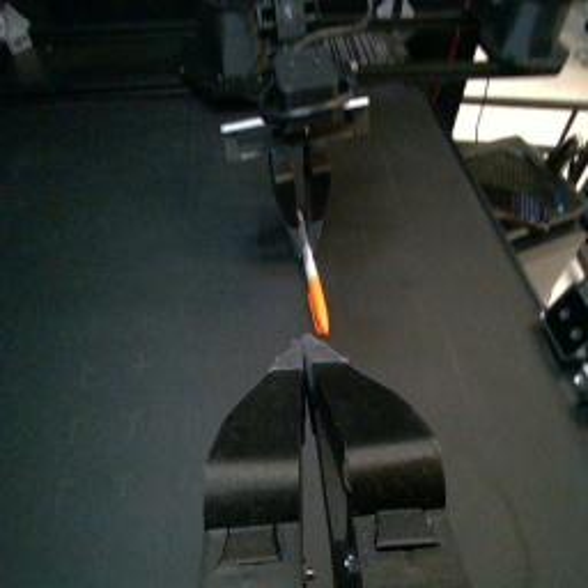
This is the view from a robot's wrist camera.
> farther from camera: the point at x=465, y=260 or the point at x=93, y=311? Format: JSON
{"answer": "point at x=465, y=260"}
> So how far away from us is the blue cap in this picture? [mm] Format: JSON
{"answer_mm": null}
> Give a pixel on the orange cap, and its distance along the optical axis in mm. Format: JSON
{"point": [313, 288], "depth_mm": 370}
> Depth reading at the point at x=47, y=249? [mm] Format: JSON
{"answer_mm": 402}
